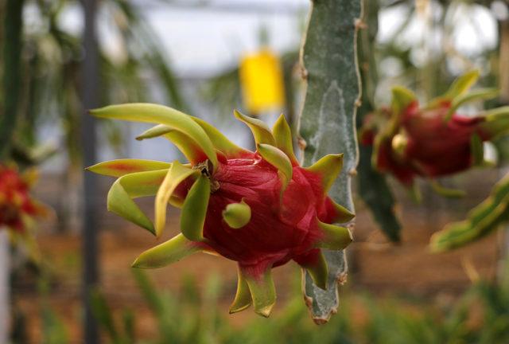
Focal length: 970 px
quick check: the point at (217, 195) or the point at (475, 137) closer to cam? The point at (217, 195)
What's the depth to the green leaf tip @ (162, 119), in millimeters? 603 mm
The dragon fruit @ (231, 199) is how far from the camera, in millimeters? 630 mm
